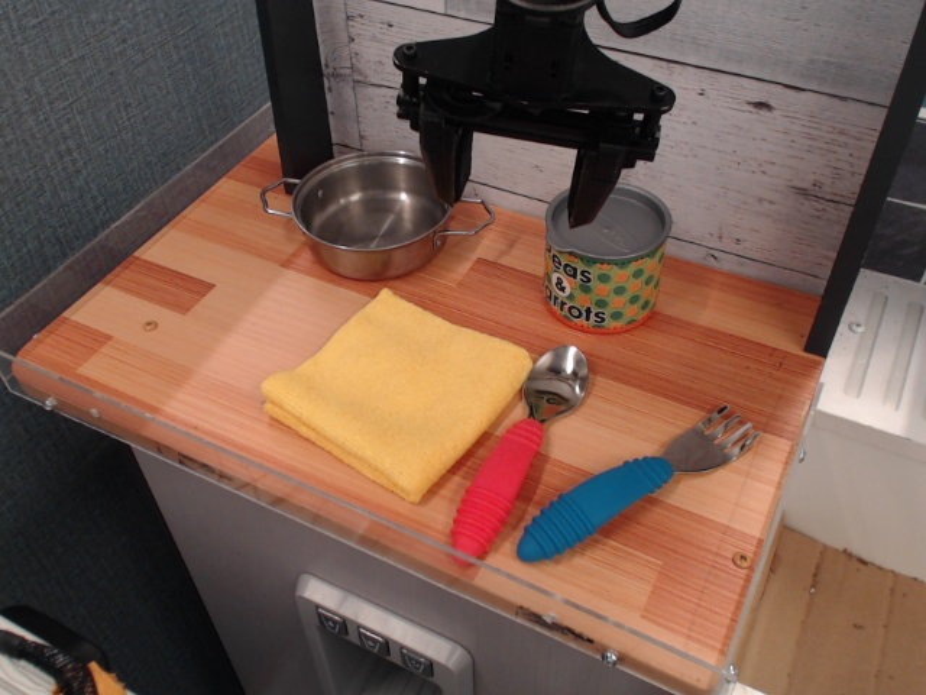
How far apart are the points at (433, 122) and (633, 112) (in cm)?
7.4
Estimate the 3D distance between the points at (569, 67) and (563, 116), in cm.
3.6
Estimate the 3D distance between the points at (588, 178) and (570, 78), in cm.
4.4
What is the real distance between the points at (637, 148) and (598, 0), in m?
0.068
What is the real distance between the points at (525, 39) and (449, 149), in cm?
6.0
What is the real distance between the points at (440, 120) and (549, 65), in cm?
4.9
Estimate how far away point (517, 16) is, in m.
0.287
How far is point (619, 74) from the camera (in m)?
0.322
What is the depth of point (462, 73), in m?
0.320
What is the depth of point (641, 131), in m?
0.329
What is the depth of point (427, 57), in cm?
32.4
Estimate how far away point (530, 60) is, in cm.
30.0
